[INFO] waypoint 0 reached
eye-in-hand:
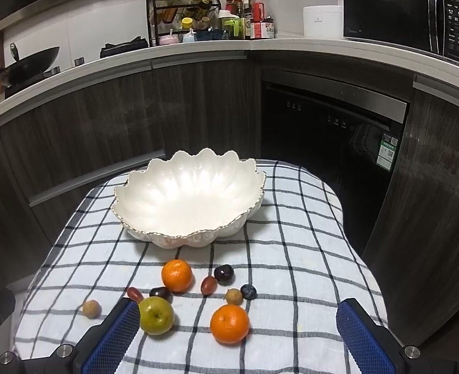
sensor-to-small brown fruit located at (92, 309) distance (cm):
26.2
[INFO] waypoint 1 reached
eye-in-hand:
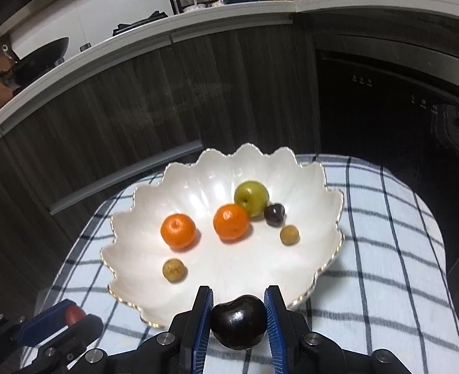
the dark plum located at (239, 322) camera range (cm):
9.4
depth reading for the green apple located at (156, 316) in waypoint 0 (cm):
23.8
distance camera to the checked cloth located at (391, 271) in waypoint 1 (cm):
21.2
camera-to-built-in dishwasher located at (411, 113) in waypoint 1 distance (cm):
38.4
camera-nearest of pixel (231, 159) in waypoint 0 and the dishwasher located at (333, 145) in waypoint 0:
pixel (231, 159) in waypoint 0
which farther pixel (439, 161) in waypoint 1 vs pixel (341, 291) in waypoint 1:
pixel (439, 161) in waypoint 1
